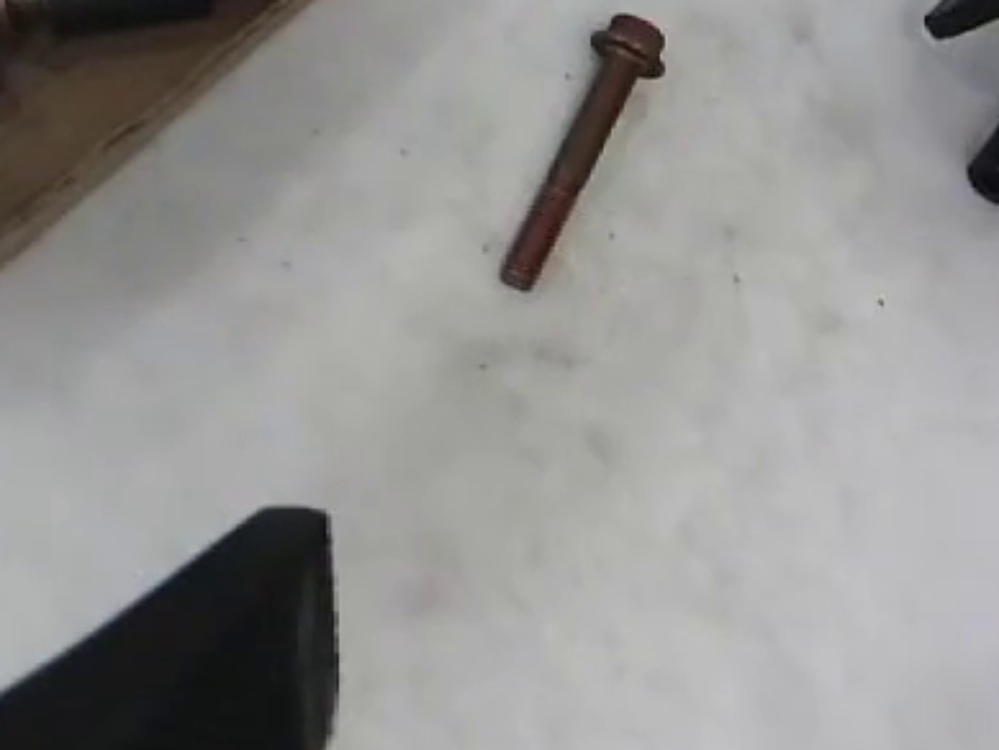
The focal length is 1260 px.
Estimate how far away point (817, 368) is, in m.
0.336
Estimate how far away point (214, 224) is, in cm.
28.8
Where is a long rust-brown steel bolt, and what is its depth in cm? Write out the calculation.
Pixel: (630, 47)
Edge pixels: (540, 279), (641, 21)
Span in the image = sqrt((641 - 540)^2 + (279 - 21)^2) = 277 px
Actual span ≈ 6.9 cm
Depth = focal length * actual span / span in the image = 1260 * 6.9 / 277 = 31.4 cm
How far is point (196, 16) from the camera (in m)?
0.282
